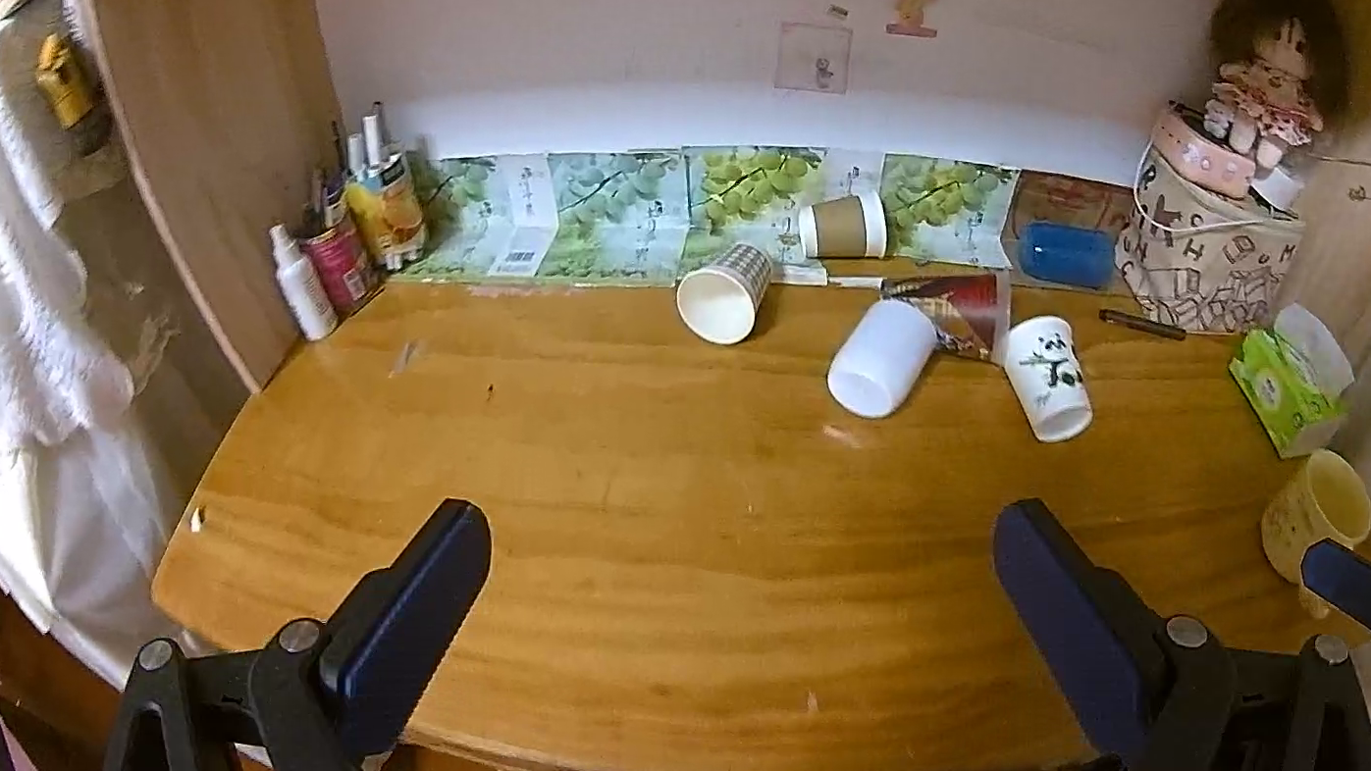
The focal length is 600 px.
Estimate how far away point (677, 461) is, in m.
0.43
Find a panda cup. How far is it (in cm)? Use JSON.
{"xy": [1051, 377], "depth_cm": 42.2}
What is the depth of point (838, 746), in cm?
28.1
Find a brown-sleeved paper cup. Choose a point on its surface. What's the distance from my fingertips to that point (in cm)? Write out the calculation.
Where the fingertips would meet: pixel (735, 488), depth: about 13.1 cm
Brown-sleeved paper cup: pixel (845, 227), depth: about 58.2 cm
Ahead = object depth - fingertip depth = 58.2 - 13.1 = 45.1 cm
Right of the fingertips: about 10.7 cm
Down from the fingertips: about -13.8 cm
Total distance = sqrt(ahead^2 + right^2 + down^2) = sqrt(45.1^2 + 10.7^2 + (-13.8)^2) = 48.4 cm
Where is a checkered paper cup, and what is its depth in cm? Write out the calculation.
Position in the image: (725, 293)
Edges: (703, 340), (739, 243)
Span in pixels = sqrt((739 - 703)^2 + (340 - 243)^2) = 103 px
True span: about 9.1 cm
Depth = focal length * true span / span in pixels = 600 * 9.1 / 103 = 53.0 cm
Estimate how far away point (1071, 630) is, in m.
0.07
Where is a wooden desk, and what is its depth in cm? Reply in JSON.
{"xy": [637, 560], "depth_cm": 37.4}
